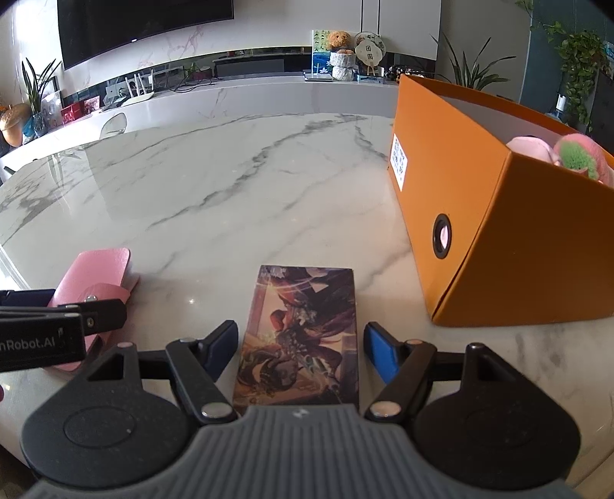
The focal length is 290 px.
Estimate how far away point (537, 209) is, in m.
0.096
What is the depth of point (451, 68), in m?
1.331
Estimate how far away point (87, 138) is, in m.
1.315
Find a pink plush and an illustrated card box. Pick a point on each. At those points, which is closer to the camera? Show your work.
Pink plush: at (536, 147), depth ≈ 10.3 cm
Illustrated card box: at (299, 351), depth ≈ 13.0 cm
Compare the depths: 10.3 < 13.0
Answer: pink plush
